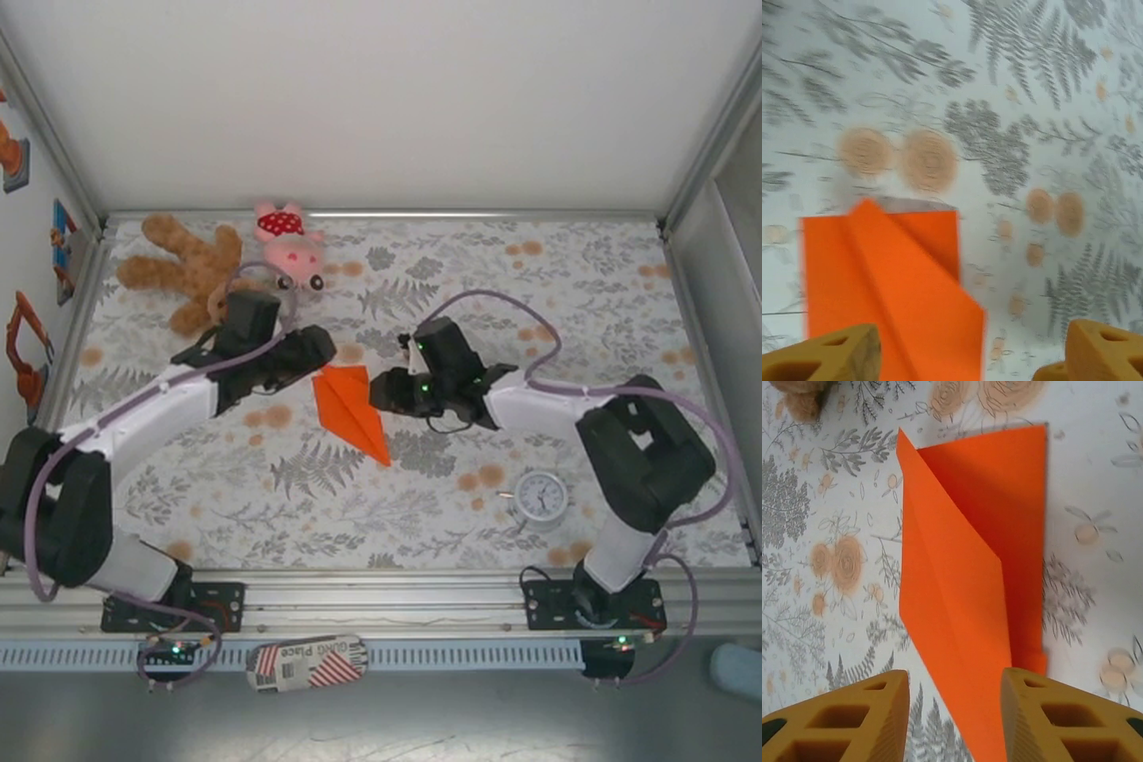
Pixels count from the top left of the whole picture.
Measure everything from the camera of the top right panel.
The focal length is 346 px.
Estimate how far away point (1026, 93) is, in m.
0.28
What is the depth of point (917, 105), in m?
0.22
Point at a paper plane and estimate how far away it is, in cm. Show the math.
Position in the image: (891, 298)
Edge pixels: (807, 316), (980, 306)
Apparent span = sqrt((980 - 807)^2 + (316 - 306)^2) = 173 px
Physical span ≈ 9.4 cm
Depth = focal length * physical span / apparent span = 346 * 9.4 / 173 = 18.8 cm
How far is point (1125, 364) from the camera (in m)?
0.07
